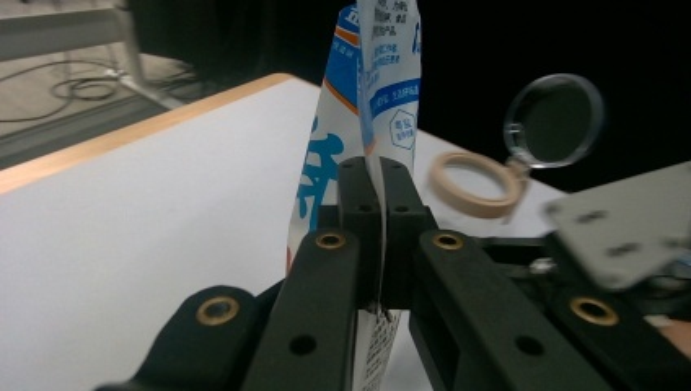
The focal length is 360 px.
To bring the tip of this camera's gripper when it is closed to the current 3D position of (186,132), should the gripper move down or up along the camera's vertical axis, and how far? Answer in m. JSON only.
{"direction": "up", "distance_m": 0.084}

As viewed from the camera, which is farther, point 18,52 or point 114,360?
point 18,52

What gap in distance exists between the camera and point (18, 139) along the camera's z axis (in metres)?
1.406

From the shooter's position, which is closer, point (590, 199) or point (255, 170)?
point (590, 199)

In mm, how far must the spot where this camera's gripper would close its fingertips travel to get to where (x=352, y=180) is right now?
13

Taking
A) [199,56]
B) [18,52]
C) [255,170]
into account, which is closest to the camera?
[255,170]

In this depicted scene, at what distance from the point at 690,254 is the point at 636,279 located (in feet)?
0.085

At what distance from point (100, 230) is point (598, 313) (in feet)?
1.218

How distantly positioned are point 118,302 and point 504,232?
15.21 inches

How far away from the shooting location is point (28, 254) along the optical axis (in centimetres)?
28.8

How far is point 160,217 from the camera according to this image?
0.342 m

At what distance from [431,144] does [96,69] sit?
2162 mm

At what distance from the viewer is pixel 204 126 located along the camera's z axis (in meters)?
0.478

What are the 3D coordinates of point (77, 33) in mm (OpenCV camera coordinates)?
(-1110, -673, 1452)

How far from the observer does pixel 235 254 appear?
0.323 meters

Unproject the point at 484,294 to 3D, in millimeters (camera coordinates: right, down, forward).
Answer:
(24, 17, 61)

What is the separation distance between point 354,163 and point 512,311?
0.074m

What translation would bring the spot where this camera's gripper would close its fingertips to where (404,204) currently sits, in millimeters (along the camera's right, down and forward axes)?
(5, 0, -21)

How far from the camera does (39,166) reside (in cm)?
39.4

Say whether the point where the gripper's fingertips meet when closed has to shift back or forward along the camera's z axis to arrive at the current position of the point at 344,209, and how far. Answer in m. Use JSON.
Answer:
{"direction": "back", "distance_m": 0.024}

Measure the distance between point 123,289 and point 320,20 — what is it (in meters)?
1.218

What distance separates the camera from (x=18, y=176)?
0.376 m

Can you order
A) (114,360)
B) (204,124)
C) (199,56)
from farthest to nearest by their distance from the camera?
(199,56) → (204,124) → (114,360)

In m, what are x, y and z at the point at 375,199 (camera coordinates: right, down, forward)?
(0.008, 0.001, 0.093)

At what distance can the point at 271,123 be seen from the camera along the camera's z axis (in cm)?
51.1

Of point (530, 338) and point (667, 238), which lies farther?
point (667, 238)

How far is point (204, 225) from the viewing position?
343mm
